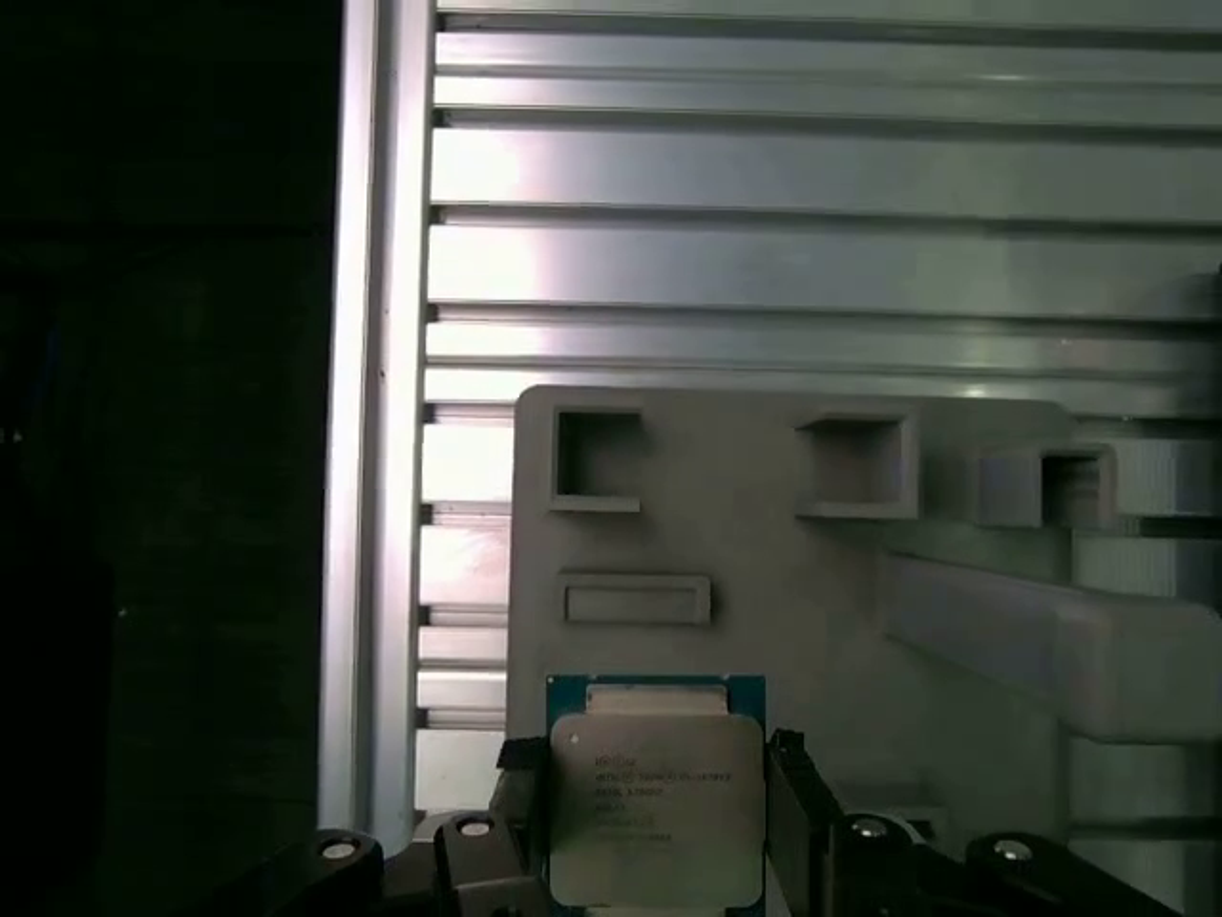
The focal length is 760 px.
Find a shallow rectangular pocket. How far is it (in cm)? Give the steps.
Pixel: (634, 602)
Opposite edges: (563, 597), (710, 600)
Span in the image = sqrt((710 - 563)^2 + (600 - 597)^2) = 147 px
Actual span: about 5.4 cm
Distance = focal length * actual span / span in the image = 760 * 5.4 / 147 = 27.9 cm
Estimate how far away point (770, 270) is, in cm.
30.3
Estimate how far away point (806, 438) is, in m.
0.29
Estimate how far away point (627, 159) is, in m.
0.30
